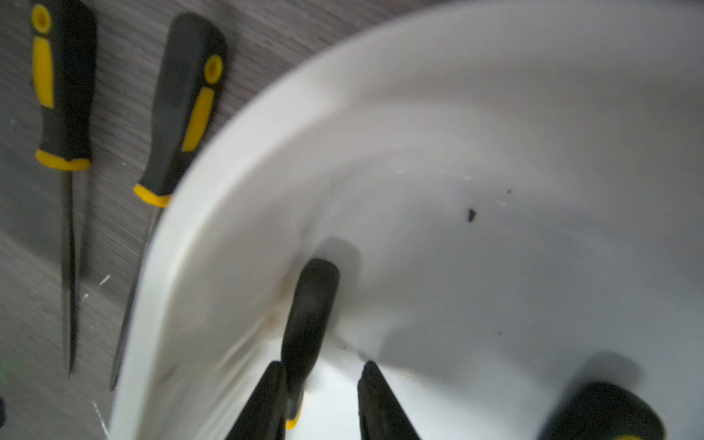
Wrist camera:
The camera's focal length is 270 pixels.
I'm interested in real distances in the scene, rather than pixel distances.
how far between the point at [597, 268] and the point at [422, 214]
2.1 inches.
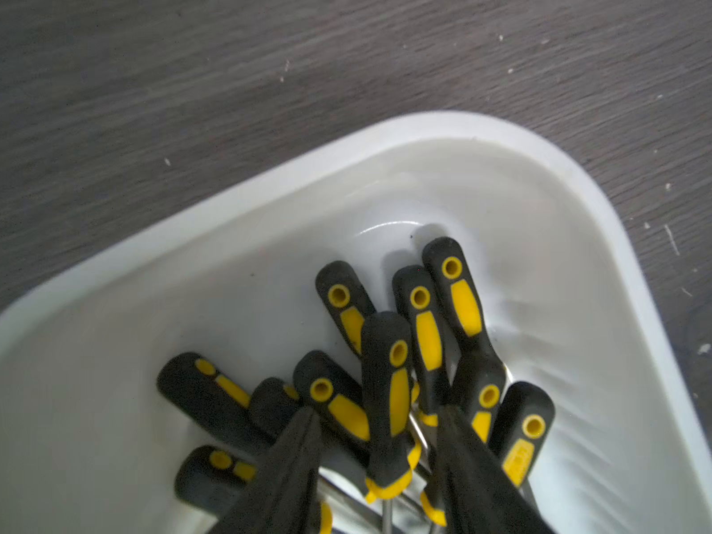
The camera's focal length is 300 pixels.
how far between the point at [375, 56] and the point at [405, 502]
6.8 inches.
